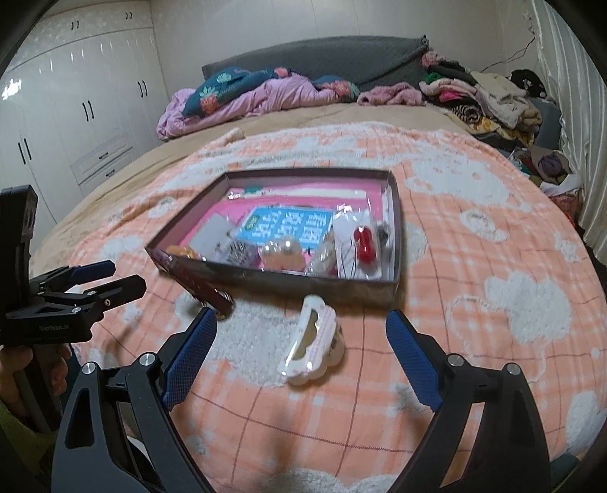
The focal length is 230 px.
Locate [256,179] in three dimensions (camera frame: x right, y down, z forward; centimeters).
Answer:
(-8.3, -12.9, 41.0)

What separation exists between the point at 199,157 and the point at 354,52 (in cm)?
171.6

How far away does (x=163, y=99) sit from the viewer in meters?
2.08

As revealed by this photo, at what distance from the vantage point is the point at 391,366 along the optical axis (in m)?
0.16

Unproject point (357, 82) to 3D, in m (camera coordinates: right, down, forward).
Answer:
(0.465, -1.395, 1.539)

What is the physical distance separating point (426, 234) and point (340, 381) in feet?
0.65

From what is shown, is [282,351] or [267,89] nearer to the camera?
[282,351]

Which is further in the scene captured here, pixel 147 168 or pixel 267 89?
pixel 267 89

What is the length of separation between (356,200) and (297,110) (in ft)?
3.85

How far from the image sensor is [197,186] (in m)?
0.45

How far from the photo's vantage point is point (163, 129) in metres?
1.38

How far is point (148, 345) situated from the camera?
202 mm

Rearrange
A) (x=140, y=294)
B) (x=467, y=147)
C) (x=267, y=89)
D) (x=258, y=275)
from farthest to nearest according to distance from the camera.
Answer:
(x=267, y=89), (x=467, y=147), (x=258, y=275), (x=140, y=294)

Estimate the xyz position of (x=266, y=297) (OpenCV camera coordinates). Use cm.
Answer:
(-3.6, 5.0, 23.5)

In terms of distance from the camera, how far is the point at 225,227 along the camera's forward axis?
0.28 metres

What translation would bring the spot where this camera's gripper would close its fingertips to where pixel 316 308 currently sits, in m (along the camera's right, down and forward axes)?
(0.012, 0.014, 0.065)

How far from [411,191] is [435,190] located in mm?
47

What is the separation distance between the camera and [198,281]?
206 millimetres

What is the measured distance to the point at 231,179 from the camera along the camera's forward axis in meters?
0.42

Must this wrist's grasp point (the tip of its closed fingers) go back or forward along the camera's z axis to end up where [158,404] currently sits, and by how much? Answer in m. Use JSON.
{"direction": "back", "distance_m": 0.080}

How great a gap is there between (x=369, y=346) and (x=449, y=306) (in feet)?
0.28

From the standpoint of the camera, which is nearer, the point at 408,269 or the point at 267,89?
the point at 408,269

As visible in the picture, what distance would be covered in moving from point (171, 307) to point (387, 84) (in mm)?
2096

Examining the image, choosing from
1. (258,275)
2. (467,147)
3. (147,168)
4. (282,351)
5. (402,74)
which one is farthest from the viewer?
(402,74)

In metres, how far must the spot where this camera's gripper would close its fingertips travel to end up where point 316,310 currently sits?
0.07

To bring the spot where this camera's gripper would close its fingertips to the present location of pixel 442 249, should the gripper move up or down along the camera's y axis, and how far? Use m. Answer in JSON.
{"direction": "up", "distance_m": 0.036}

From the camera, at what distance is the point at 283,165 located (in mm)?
488
